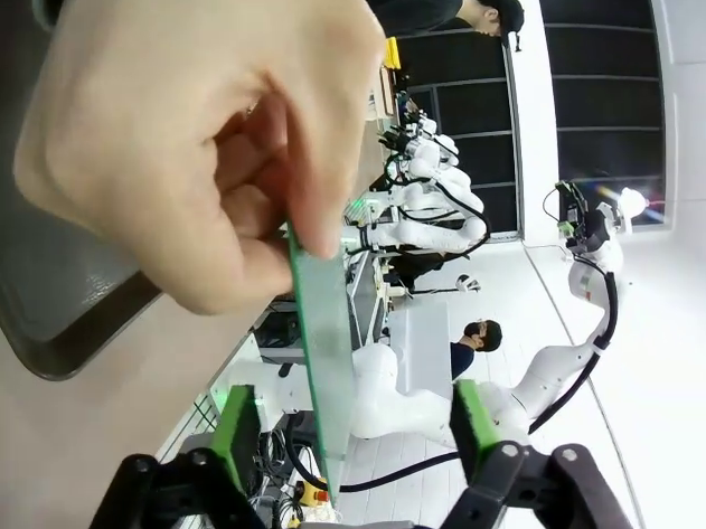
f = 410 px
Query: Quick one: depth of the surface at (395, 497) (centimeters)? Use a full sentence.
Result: The surface at (395, 497) appears at a camera distance of 259.6 cm.
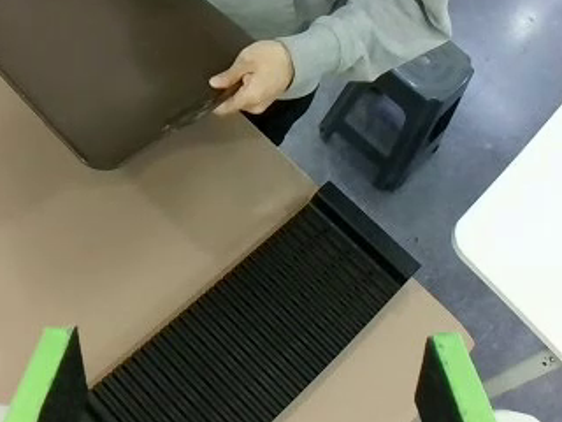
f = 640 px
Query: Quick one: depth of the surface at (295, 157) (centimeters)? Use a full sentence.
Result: The surface at (295, 157) appears at a camera distance of 201.9 cm.
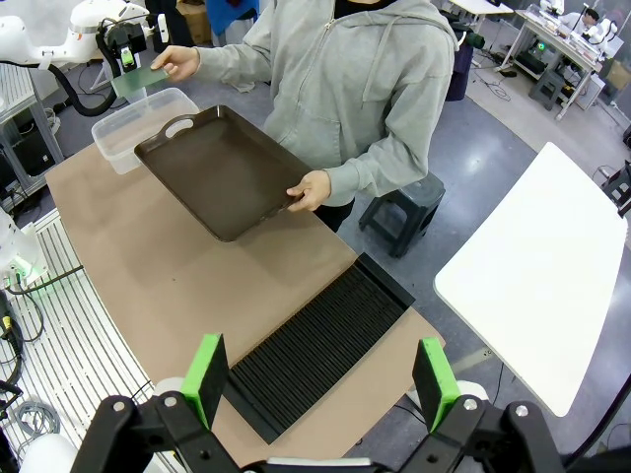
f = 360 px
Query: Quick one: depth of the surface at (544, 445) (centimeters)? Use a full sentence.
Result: The surface at (544, 445) appears at a camera distance of 7.3 cm.
